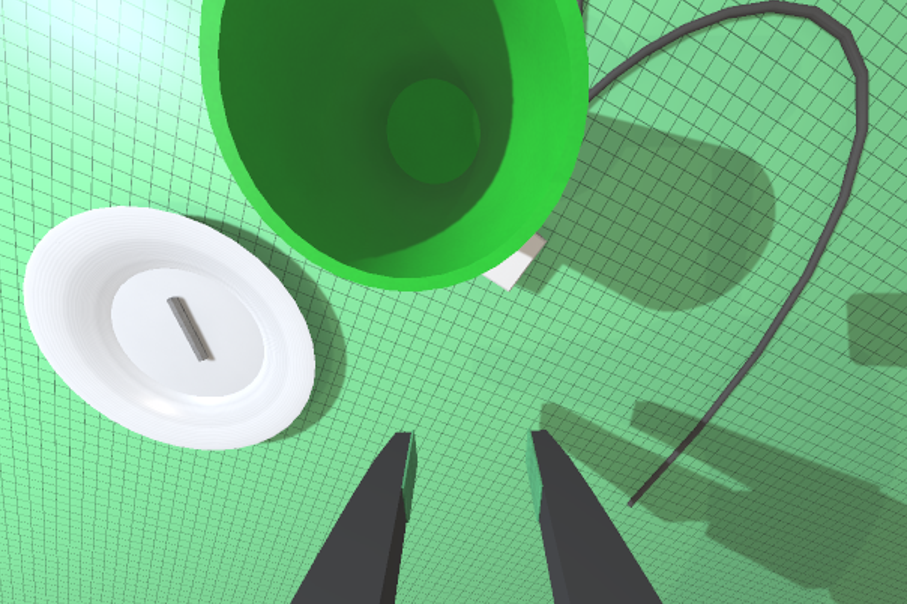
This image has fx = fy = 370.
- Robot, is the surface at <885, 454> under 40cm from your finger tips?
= yep
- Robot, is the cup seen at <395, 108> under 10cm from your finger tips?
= nope
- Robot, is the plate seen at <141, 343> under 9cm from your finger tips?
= nope
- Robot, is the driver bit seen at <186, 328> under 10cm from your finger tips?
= nope
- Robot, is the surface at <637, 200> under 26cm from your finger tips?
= yep
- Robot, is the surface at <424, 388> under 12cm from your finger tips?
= yep
